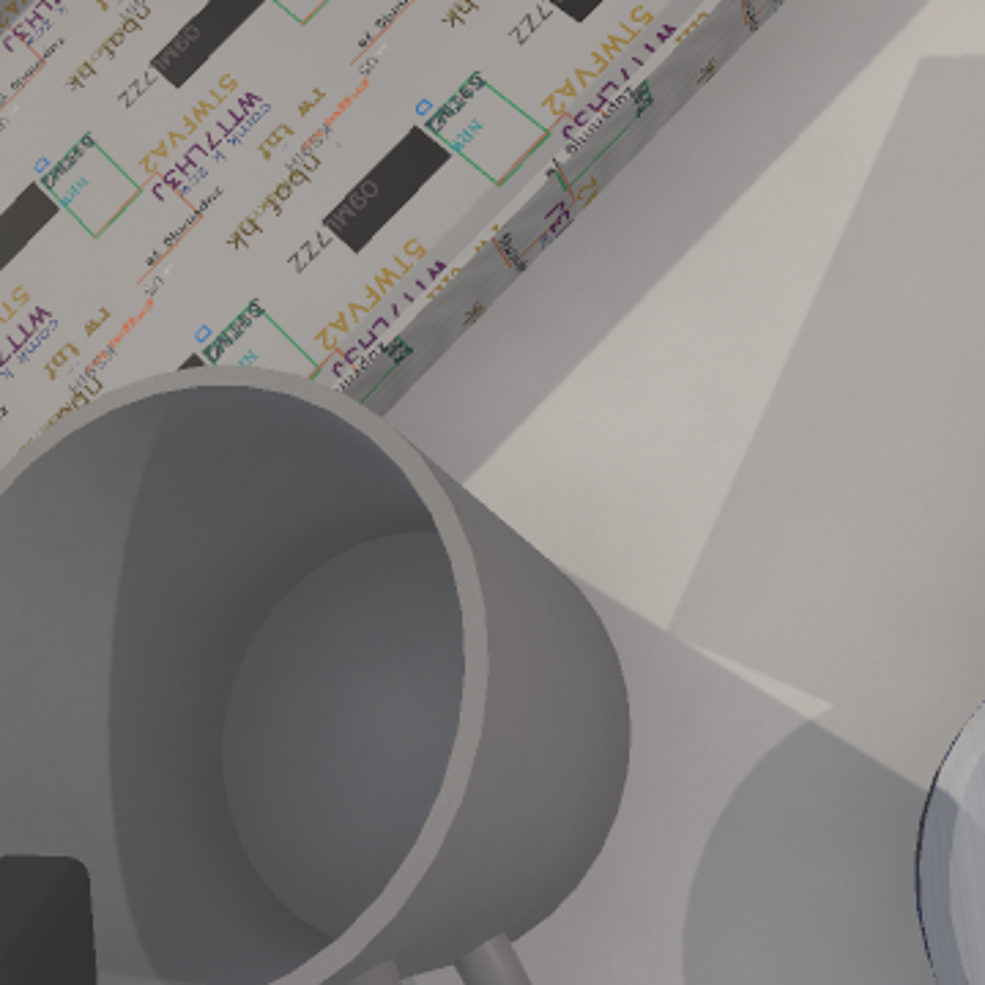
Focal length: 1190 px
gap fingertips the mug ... 15.8 centimeters
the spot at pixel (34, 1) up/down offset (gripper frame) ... 11.4 centimeters up
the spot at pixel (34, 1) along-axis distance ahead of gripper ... 25.4 centimeters
